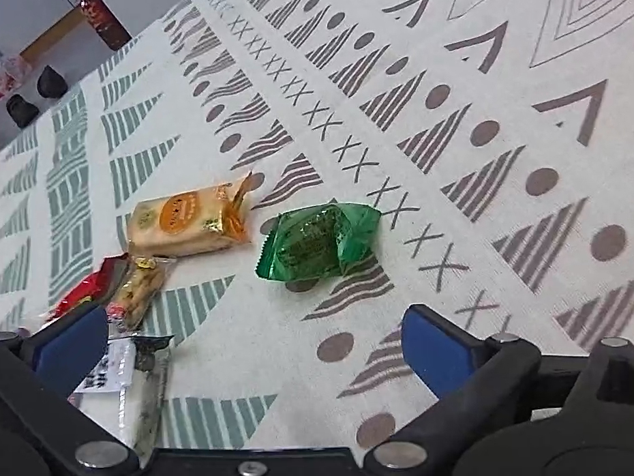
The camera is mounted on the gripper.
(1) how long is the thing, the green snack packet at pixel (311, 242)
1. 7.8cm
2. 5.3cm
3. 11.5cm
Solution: 2
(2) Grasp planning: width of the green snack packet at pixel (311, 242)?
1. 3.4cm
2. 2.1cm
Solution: 1
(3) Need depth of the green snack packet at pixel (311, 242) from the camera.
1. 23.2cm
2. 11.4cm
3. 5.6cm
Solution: 1
